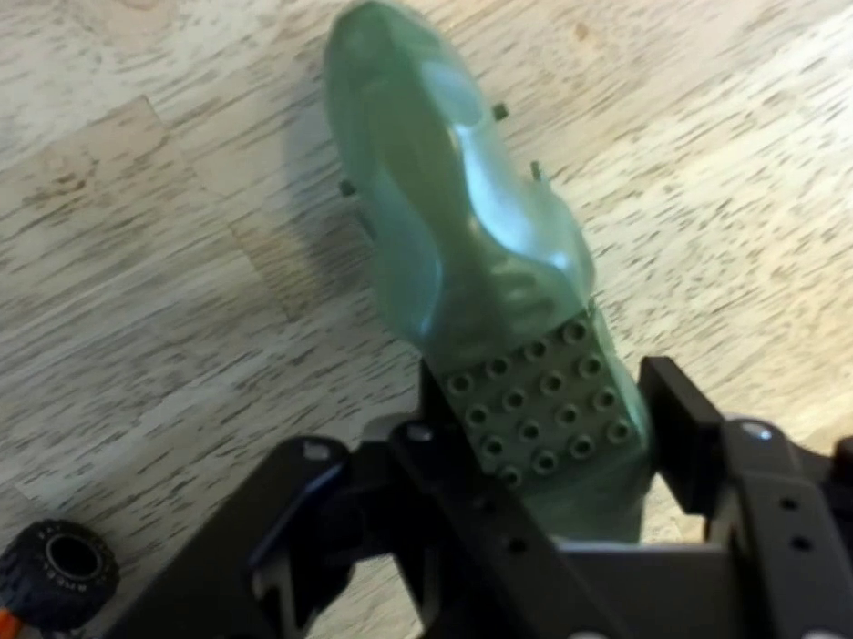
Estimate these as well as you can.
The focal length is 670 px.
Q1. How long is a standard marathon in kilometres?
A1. About 42.2 km

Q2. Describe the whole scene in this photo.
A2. A black mechanical gripper holds a shiny green plastic piece with rows of small hollow round studs. Beneath it is a light wooden surface with dark grain marks. A small black toy wheel and a bit of orange are at the lower left.

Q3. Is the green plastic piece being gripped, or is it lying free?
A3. Being gripped

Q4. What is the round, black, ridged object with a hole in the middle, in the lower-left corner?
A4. It is a small toy wheel with a black tyre.

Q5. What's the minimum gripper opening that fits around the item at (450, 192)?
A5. About 42 mm

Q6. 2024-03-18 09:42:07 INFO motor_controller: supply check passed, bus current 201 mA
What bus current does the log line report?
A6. 201 mA

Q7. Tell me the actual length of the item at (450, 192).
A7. About 116 mm

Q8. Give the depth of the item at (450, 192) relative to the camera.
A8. About 121 mm

